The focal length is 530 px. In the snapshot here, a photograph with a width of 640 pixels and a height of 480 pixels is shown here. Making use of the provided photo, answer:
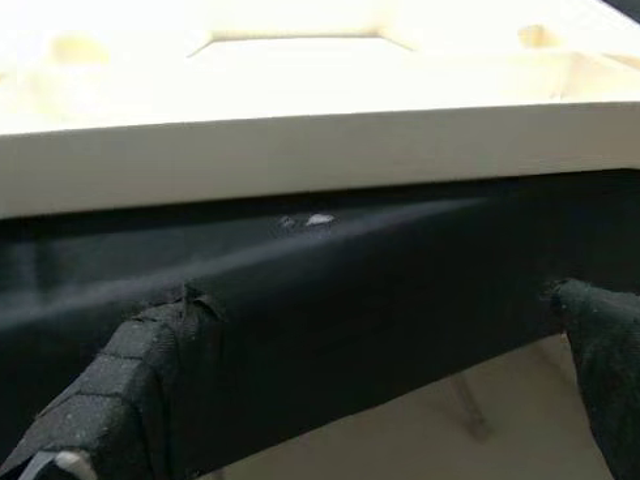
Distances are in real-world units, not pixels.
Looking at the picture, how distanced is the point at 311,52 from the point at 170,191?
15.5cm

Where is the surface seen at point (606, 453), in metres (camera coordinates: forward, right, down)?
(0.080, 0.046, 0.034)

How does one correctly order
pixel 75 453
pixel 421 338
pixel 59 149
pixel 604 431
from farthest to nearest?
pixel 421 338, pixel 59 149, pixel 604 431, pixel 75 453

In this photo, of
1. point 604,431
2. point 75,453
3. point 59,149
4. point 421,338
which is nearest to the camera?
point 75,453

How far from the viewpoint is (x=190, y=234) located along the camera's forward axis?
0.174 meters

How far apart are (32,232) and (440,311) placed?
143 millimetres

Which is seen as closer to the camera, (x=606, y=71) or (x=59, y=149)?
(x=59, y=149)

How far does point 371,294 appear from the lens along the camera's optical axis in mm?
179

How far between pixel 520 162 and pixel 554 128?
0.016m

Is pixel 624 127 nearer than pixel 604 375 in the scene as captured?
No

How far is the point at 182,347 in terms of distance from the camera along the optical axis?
84 millimetres

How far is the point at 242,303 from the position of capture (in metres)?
0.162

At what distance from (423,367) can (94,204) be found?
13.6cm

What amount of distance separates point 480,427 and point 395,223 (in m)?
0.803

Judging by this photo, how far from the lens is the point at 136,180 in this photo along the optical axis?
0.170 m

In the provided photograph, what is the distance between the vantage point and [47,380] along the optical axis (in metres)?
0.149

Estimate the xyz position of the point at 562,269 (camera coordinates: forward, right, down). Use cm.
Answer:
(21.2, 10.0, 1.2)

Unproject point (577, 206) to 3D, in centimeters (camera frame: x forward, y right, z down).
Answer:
(19.8, 10.0, -1.3)

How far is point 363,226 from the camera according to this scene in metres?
0.176

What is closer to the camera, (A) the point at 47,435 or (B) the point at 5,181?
(A) the point at 47,435

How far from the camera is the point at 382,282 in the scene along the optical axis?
179 millimetres

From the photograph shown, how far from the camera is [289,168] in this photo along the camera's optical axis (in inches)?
6.98

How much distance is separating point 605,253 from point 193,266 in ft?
0.554
